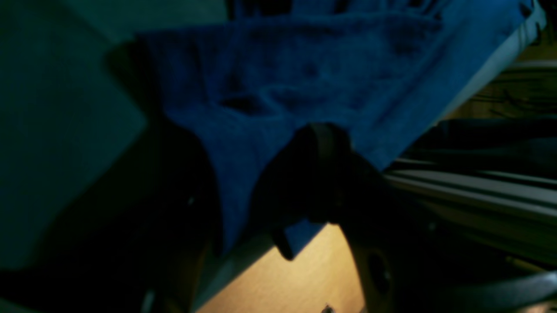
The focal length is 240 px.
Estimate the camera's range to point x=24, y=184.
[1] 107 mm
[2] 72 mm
2
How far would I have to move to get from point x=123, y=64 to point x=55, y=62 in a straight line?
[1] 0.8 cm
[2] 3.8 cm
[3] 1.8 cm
3
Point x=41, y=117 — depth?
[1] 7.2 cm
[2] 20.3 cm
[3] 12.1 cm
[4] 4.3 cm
1
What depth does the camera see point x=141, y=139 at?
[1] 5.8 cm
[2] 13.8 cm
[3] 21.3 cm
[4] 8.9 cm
4
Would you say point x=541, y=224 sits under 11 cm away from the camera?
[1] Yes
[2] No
2
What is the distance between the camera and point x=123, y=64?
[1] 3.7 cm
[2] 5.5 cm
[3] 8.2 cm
3
